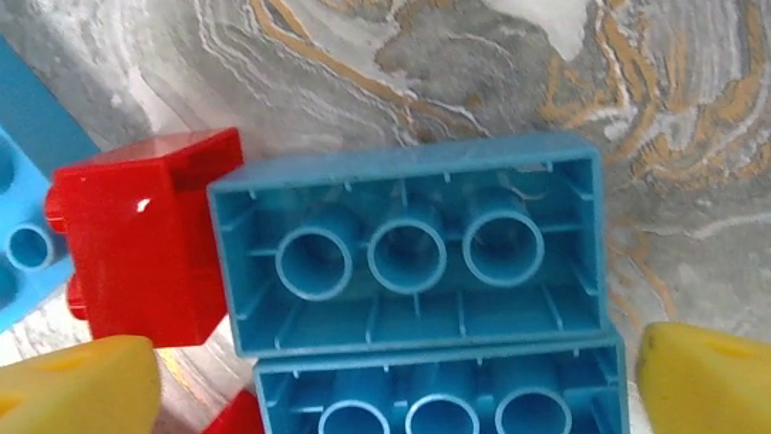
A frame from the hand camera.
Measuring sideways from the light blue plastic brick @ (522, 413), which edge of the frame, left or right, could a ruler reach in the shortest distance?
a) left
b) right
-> b
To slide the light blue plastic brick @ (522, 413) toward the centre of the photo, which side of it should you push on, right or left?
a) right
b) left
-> a
